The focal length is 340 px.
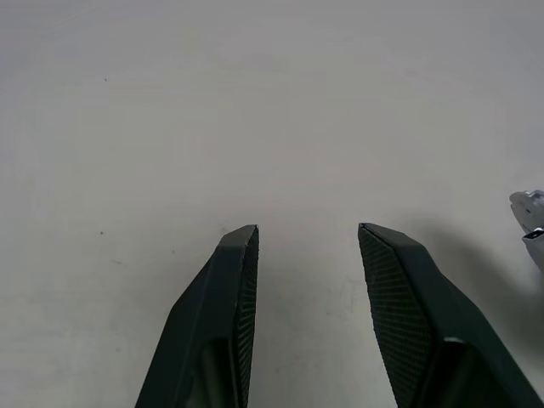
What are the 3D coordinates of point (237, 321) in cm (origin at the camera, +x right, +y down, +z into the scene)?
(-0.6, 2.2, 6.3)

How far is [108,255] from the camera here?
15.3 centimetres

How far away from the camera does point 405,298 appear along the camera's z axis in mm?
68

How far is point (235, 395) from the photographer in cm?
6.6

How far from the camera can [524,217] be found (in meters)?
0.143

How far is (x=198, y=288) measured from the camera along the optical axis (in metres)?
0.070

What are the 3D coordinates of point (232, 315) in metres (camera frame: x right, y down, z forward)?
(-0.007, 0.021, 0.063)

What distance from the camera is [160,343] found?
0.062 m

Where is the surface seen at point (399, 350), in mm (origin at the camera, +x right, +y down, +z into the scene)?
(27, 31, 71)

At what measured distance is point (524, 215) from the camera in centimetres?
14.2

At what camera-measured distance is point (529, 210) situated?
0.443ft

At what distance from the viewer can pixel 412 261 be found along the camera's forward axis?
0.071 metres

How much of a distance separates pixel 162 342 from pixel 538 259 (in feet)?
0.485
